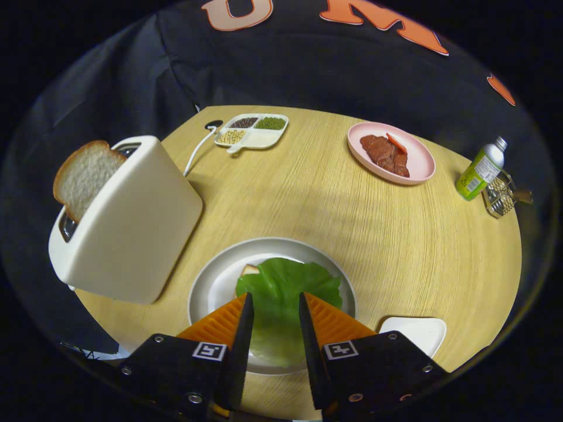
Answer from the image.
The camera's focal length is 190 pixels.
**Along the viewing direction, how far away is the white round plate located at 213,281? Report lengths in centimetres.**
22.1 cm

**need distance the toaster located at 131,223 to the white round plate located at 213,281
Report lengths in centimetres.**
13.2 cm

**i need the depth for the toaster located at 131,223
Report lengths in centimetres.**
15.8 cm

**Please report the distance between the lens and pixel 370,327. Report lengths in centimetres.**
18.6 cm

